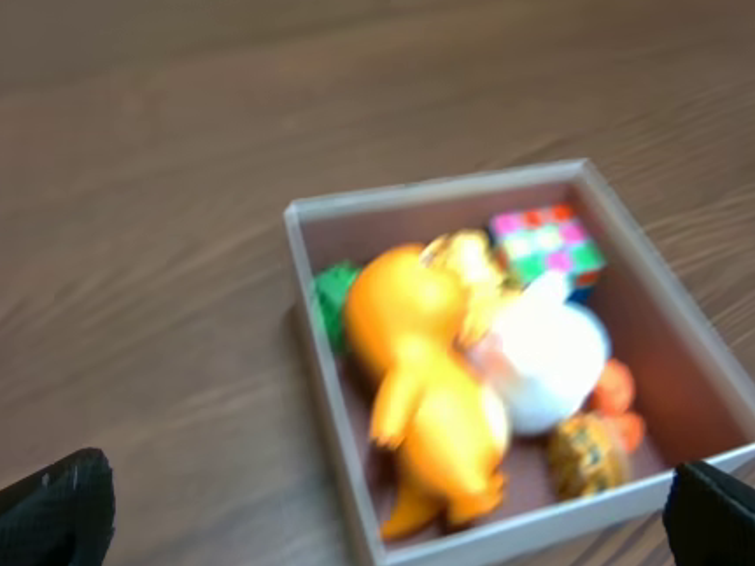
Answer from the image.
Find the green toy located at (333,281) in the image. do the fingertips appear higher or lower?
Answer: In the image, the fingertips appear lower than the green toy located at (333,281).
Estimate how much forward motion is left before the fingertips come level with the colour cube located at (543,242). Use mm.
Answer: Roughly 264 mm.
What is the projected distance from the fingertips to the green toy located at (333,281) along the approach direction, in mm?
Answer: Looks like 233 mm.
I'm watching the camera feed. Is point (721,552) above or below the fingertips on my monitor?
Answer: Point (721,552) appears below the fingertips in the picture.
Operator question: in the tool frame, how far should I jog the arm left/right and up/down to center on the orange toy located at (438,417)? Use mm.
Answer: It's 22 mm right and 106 mm down in the gripper's frame.
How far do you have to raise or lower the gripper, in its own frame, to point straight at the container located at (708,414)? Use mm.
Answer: The up/down move of the end effector in its own frame that lines it up with the container located at (708,414) is 121 mm down.
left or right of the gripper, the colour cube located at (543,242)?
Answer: It's right for the colour cube located at (543,242).
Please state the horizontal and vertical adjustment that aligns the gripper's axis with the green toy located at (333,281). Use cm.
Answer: The in-plane displacement from the gripper axis to the green toy located at (333,281) amounts to 3.5 cm left and 8.0 cm down.
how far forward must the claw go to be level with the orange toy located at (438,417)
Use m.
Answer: It's 0.142 m.
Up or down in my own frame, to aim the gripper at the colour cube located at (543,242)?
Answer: The gripper should go down.
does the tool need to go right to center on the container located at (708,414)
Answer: yes
